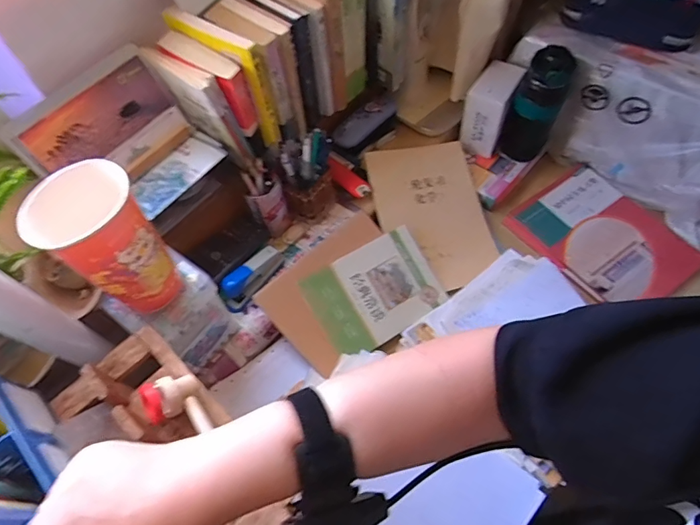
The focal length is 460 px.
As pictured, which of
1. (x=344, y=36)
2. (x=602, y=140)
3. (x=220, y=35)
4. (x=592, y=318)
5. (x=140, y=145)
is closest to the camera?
(x=592, y=318)

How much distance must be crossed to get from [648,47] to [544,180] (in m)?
0.315

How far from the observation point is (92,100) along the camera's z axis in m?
0.643

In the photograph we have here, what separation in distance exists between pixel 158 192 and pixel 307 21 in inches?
13.42

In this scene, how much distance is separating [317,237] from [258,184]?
0.151m

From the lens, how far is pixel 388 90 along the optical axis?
3.019ft

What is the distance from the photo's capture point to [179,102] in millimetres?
725

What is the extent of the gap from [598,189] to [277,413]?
0.877 m

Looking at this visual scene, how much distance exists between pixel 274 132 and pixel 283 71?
94 millimetres

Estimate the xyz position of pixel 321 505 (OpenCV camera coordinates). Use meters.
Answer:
(-0.018, 0.156, 0.296)

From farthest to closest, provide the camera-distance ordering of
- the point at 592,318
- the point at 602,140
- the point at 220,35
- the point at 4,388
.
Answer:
the point at 602,140 > the point at 220,35 > the point at 4,388 > the point at 592,318

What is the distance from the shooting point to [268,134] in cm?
74.5

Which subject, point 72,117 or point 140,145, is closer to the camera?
point 72,117

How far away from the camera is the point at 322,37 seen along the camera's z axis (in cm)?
74.6

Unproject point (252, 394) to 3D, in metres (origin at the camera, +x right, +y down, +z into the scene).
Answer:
(-0.158, 0.213, 0.745)

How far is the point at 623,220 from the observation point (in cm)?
89.4

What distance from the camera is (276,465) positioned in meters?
0.283

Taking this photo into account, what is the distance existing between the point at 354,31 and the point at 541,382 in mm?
695

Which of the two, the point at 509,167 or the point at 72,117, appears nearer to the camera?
the point at 72,117

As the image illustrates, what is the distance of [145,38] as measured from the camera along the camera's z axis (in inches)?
27.19

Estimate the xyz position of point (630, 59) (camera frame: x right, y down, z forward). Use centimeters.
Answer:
(46.6, -33.7, 76.9)

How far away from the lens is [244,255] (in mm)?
813

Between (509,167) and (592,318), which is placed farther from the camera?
(509,167)
